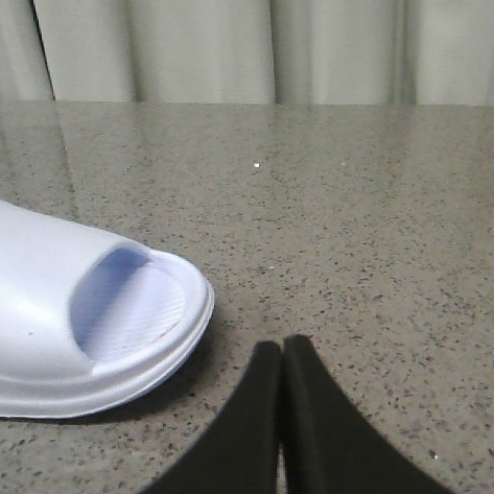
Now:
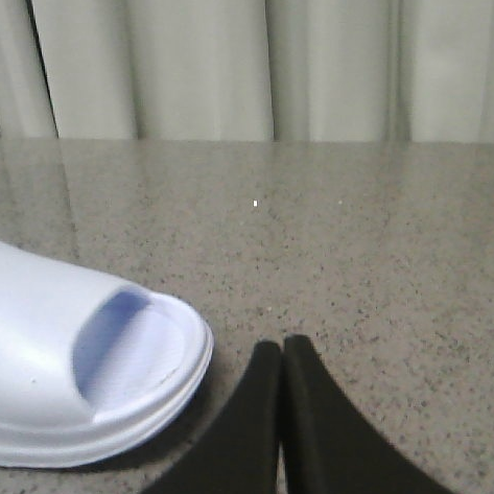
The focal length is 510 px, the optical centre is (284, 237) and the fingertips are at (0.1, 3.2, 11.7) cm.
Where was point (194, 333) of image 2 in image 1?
[195, 290]
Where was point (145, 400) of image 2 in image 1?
[145, 353]
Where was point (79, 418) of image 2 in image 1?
[78, 370]
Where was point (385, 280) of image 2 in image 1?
[390, 240]
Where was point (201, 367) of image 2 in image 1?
[201, 322]
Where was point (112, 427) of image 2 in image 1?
[111, 380]
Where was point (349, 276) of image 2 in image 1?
[353, 236]
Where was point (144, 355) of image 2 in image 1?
[143, 311]
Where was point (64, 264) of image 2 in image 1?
[62, 222]
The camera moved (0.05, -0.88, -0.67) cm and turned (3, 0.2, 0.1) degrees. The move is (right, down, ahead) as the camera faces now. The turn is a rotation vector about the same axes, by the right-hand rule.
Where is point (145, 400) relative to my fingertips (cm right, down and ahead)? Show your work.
Match in image 1: (145, 353)
Lens distortion: small
Corrected for the turn = (145, 353) rotated by (-3, -0.2, -0.1) degrees = (141, 382)
Parallax in y = 382 − 400 = -18 px
Pixels from centre = 382 − 237 = 145 px
Depth = (focal length × move down − pixels from centre × move ahead) ÷ parallax = (510 × (-0.88) − 145 × (-0.67)) ÷ (-18) = (-448.8 − (-97.15)) ÷ (-18) = -351.65 ÷ (-18) = 19.5 cm
Right of the camera = (x − centre x) × depth ÷ focal length = (145 − 284) × 19.5 ÷ 510 = -5.3 cm
Down from the camera = (y − centre y) × depth ÷ focal length = (400 − 237) × 19.5 ÷ 510 = 6.2 cm
Offset = (right, down, depth) − fingertips = (-5.3, 6.2, 19.5) − (0.1, 3.2, 11.7) = (-5.4, 3.0, 7.8) cm
Between the fingers? no
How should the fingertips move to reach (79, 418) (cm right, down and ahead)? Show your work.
Match in image 1: (78, 370)
Lens distortion: small
Corrected for the turn = (78, 370) rotated by (-3, -0.2, -0.1) degrees = (73, 400)
Parallax in y = 400 − 418 = -18 px
Pixels from centre = 400 − 237 = 163 px
Depth = (focal length × move down − pixels from centre × move ahead) ÷ parallax = (510 × (-0.88) − 163 × (-0.67)) ÷ (-18) = (-448.8 − (-109.21)) ÷ (-18) = -339.59 ÷ (-18) = 18.9 cm
Right of the camera = (x − centre x) × depth ÷ focal length = (79 − 284) × 18.9 ÷ 510 = -7.6 cm
Down from the camera = (y − centre y) × depth ÷ focal length = (418 − 237) × 18.9 ÷ 510 = 6.7 cm
Offset = (right, down, depth) − fingertips = (-7.6, 6.7, 18.9) − (0.1, 3.2, 11.7) = (-7.7, 3.5, 7.2) cm
Between the fingers? no
